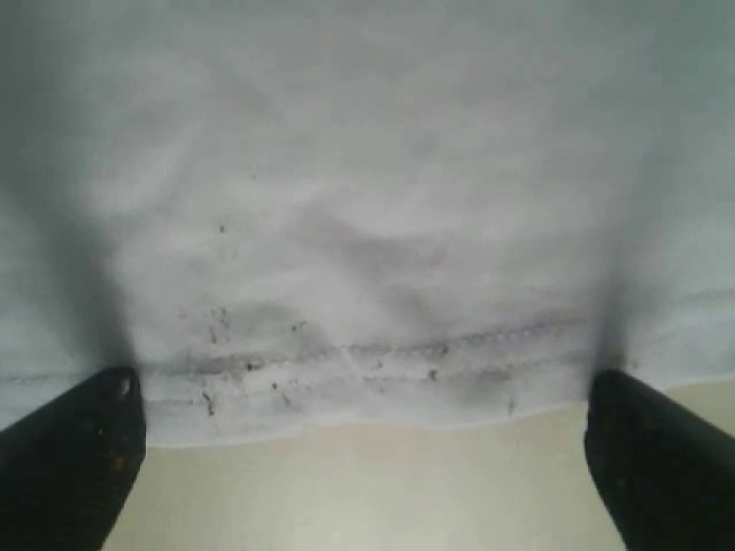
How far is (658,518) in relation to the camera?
9.6 cm

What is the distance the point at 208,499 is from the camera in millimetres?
140

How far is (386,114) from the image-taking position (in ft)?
0.344

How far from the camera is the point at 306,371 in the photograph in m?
0.125

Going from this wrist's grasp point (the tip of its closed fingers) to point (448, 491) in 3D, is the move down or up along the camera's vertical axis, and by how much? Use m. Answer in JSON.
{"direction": "down", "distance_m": 0.027}

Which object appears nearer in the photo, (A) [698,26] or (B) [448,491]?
(A) [698,26]

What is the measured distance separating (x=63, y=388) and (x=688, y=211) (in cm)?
13.7

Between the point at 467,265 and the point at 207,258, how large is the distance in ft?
0.176

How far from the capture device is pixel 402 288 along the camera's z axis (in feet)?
0.391

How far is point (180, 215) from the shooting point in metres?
0.112

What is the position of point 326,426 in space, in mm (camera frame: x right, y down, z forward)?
(-9, 40, 131)

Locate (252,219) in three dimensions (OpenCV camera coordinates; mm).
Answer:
(-23, -7, 112)

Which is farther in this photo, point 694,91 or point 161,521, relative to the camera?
point 161,521

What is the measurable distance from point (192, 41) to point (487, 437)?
0.106m

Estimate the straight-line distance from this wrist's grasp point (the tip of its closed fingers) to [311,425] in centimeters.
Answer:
1.7

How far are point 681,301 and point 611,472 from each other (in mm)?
40

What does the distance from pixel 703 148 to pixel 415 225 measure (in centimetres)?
5.7

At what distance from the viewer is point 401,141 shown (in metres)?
0.107

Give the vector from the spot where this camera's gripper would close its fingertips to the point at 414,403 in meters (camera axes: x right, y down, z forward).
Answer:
(0.011, 0.002, 0.009)

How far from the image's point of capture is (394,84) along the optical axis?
10.3 centimetres

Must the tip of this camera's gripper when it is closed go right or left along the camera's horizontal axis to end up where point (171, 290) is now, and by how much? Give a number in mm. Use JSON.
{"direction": "left", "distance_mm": 40}

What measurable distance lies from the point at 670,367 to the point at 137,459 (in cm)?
11.7

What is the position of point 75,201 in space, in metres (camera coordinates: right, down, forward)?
(-0.056, -0.010, 0.110)

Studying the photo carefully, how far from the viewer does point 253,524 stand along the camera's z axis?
0.471 feet
